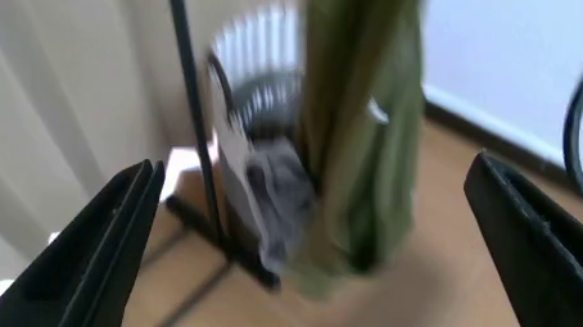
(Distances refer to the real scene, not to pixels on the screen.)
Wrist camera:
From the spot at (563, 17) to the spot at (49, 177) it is 48 in.
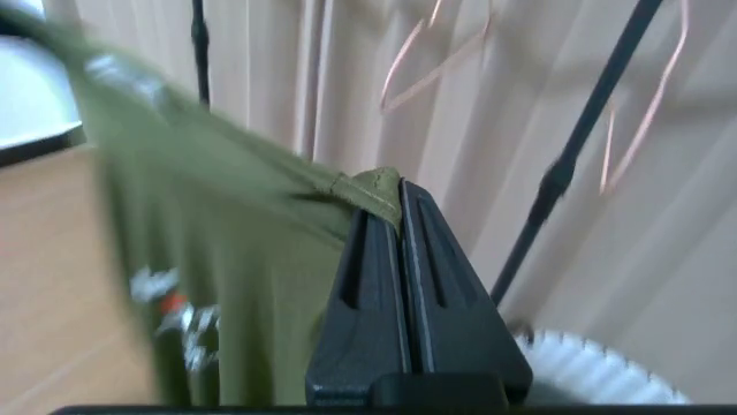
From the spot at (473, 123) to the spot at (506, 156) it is 4 in.
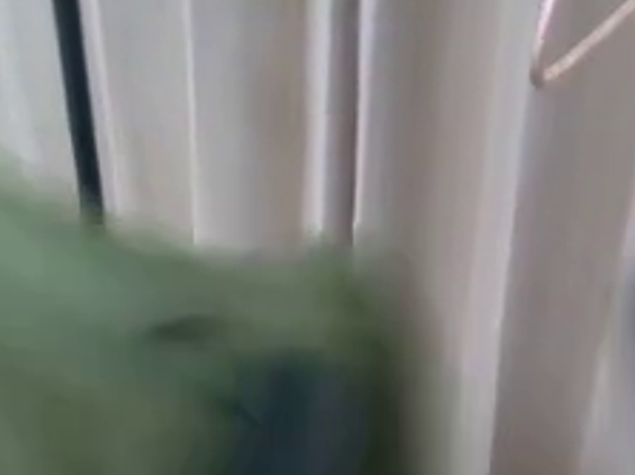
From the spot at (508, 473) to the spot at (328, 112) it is 18 in.
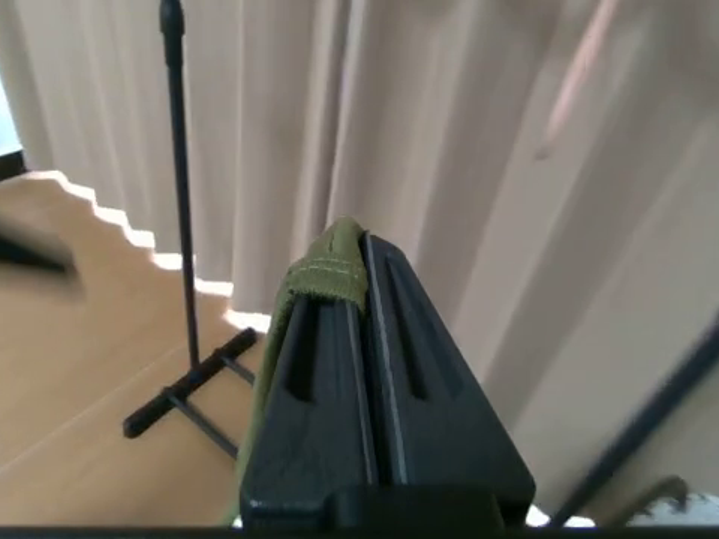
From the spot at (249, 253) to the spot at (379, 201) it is 15 in.
